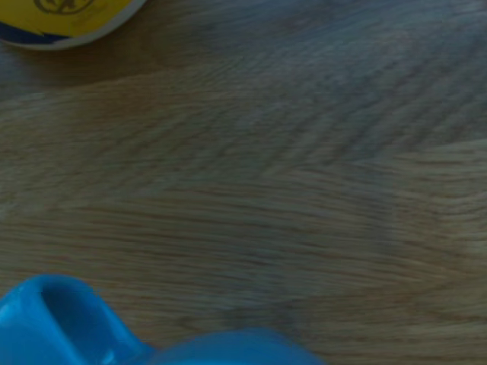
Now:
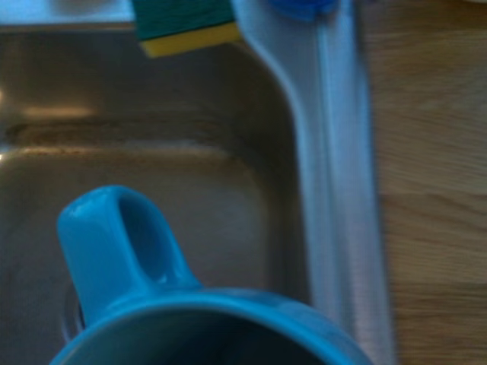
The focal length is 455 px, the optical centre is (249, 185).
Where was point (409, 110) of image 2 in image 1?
out of view
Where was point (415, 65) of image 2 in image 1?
out of view
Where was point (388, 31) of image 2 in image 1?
out of view
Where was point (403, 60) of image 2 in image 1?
out of view
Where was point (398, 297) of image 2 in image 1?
out of view
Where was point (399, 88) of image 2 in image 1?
out of view
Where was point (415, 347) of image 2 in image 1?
out of view
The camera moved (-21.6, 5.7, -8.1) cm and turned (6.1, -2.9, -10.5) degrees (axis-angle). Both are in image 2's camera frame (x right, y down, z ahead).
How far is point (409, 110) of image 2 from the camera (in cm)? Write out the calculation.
In image 1: out of view, so can't triangulate
Depth ≈ 28.1 cm
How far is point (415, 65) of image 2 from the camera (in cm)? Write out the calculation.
In image 1: out of view, so can't triangulate
Depth ≈ 28.6 cm
